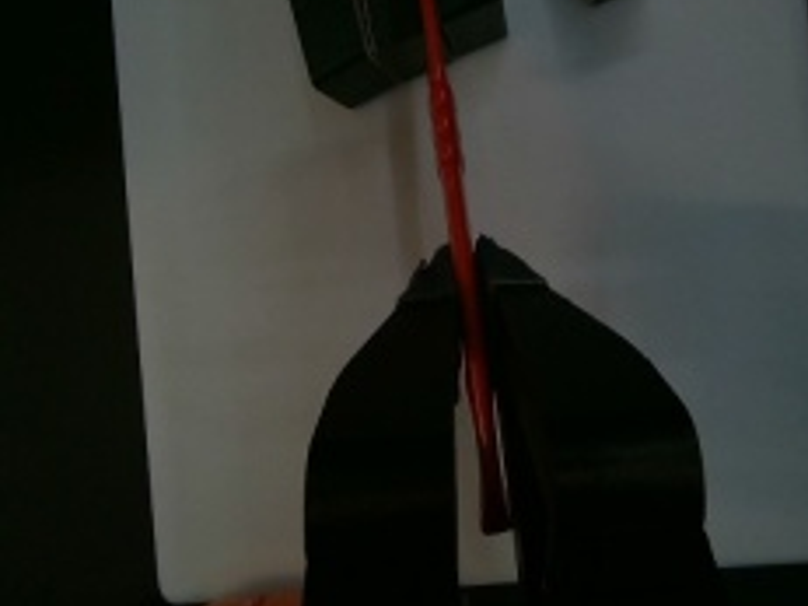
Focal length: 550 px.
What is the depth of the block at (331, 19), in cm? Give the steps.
Actual size ≈ 2.3 cm
Edge pixels: (299, 31), (362, 9)
Size in the image = √((362 - 299)² + (31 - 9)²) = 67 px
Depth = focal length · actual size / size in the image = 550 · 2.3 / 67 = 18.9 cm
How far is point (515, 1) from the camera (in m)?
0.21
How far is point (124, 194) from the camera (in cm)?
23.9
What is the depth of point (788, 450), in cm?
19.5
